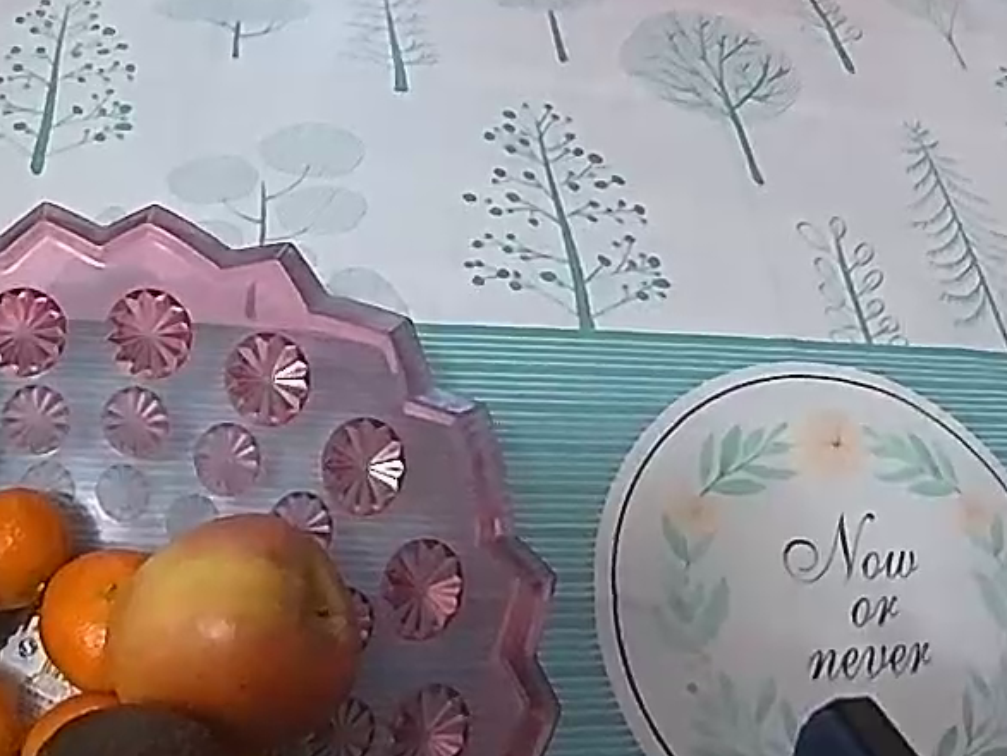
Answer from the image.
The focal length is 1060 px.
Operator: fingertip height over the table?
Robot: ~19.7 cm.
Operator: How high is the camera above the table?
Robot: ~32.7 cm.
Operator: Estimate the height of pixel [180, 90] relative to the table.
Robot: ~0.0 cm.
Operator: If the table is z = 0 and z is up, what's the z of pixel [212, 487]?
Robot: ~1.8 cm.
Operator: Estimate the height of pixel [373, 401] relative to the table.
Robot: ~5.7 cm.
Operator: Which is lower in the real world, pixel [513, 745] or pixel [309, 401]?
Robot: Pixel [309, 401].
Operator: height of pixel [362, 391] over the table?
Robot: ~5.7 cm.
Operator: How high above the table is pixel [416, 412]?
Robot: ~6.4 cm.
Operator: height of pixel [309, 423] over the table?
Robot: ~4.2 cm.
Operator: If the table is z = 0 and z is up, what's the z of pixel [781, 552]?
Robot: ~0.0 cm.
